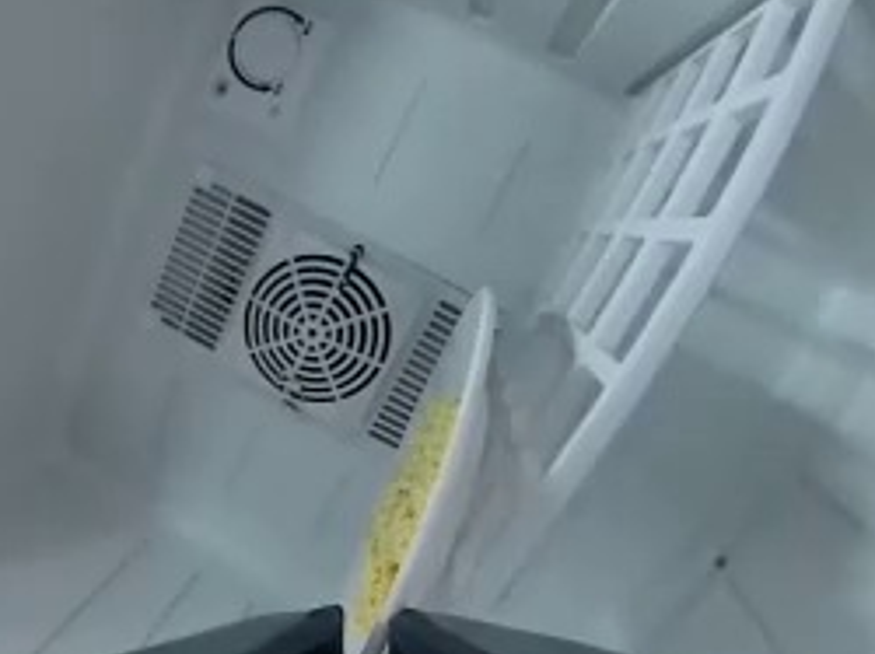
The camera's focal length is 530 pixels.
1. More than 30 millimetres wide: is that true of the round fan grille at (320, 330)?
yes
2. The round fan grille at (320, 330) — depth in mm?
about 283 millimetres
